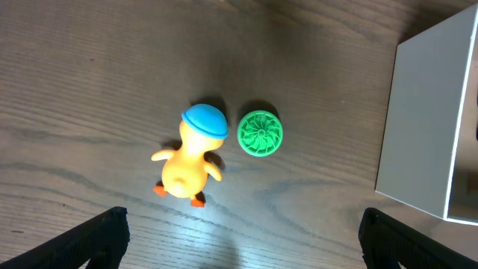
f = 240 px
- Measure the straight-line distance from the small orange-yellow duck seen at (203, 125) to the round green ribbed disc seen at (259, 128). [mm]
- 63 millimetres.
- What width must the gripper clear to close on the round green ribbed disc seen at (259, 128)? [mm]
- 50 millimetres.
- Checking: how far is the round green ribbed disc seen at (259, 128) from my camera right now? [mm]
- 270 millimetres.
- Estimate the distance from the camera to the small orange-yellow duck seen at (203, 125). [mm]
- 247 millimetres.
